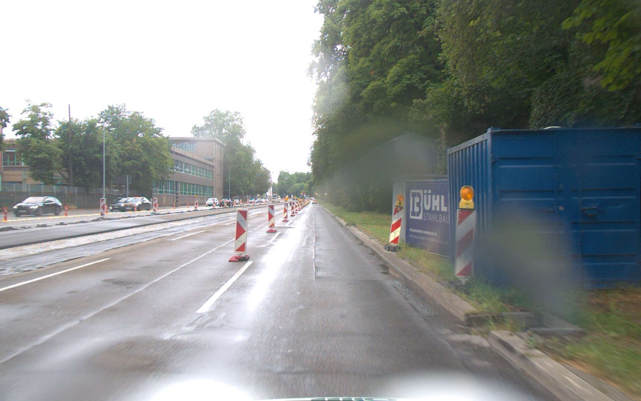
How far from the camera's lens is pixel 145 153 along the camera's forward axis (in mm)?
77996

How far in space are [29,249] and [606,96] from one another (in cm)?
1552

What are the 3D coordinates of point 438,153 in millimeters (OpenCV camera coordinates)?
(4459, -1624, 21224)

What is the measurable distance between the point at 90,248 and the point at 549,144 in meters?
13.0

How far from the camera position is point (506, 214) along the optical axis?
324 inches

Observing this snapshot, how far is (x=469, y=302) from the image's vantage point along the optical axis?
303 inches

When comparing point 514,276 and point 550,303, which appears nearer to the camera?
point 550,303

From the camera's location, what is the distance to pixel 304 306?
7.79m

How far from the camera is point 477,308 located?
702cm

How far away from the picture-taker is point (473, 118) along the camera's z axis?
1927 cm

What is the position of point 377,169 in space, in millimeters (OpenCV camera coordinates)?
(4313, -2213, 44576)

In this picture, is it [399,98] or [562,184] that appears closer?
[562,184]

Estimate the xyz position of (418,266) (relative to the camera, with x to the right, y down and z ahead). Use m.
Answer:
(1.91, 1.37, 11.10)

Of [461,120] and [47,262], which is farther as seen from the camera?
[461,120]

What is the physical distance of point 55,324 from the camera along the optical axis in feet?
21.6

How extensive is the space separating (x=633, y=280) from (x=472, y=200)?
272 centimetres

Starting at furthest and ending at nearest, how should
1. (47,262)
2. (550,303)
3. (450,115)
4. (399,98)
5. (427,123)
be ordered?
(399,98) > (427,123) > (450,115) > (47,262) > (550,303)

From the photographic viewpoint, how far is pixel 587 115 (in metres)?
12.5

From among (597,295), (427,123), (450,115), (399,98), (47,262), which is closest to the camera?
(597,295)

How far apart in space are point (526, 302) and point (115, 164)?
6895cm

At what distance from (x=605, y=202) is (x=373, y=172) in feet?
116

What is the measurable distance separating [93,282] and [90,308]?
93.0 inches

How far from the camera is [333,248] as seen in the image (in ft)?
54.7
